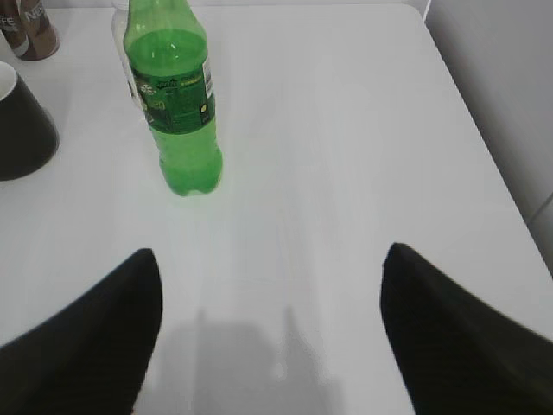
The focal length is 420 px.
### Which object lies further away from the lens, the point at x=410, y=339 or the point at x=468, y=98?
The point at x=468, y=98

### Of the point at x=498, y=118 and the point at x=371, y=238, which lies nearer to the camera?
The point at x=371, y=238

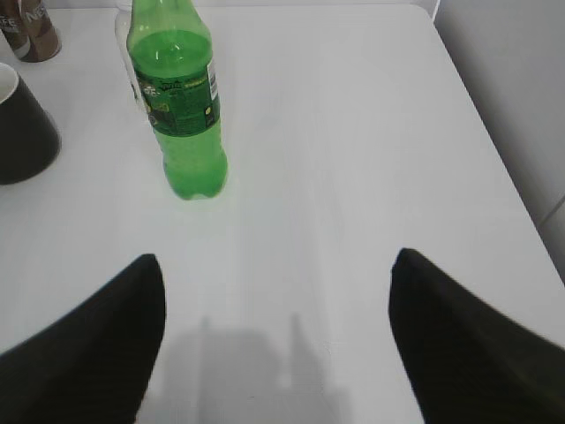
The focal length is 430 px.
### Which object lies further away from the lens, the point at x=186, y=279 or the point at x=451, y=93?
The point at x=451, y=93

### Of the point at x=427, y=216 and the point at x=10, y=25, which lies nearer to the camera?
The point at x=427, y=216

